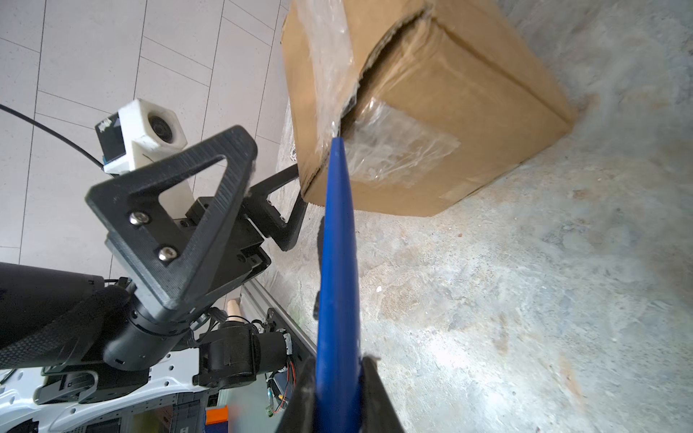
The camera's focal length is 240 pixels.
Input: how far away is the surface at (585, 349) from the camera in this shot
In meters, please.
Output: 0.164 meters
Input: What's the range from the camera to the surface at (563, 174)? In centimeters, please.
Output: 18.4 centimeters
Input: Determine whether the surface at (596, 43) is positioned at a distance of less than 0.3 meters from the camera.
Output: yes
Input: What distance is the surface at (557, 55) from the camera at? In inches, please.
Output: 7.7 inches
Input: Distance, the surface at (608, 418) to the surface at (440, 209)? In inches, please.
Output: 6.9 inches
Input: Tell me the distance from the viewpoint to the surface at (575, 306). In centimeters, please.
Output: 17.0 centimeters
